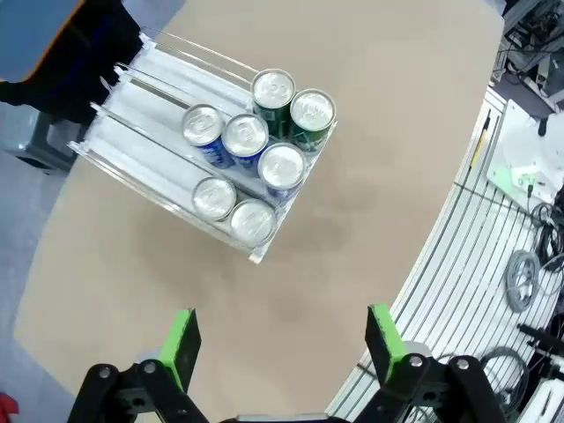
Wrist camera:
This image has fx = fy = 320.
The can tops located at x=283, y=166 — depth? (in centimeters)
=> 34.2 cm
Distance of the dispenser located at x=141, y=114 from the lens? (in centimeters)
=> 48.3 cm
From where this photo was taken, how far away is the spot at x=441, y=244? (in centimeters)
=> 62.0 cm
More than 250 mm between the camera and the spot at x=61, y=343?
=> Yes
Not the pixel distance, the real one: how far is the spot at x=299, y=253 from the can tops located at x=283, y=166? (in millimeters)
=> 179 mm
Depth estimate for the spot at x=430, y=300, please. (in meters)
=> 0.610 m
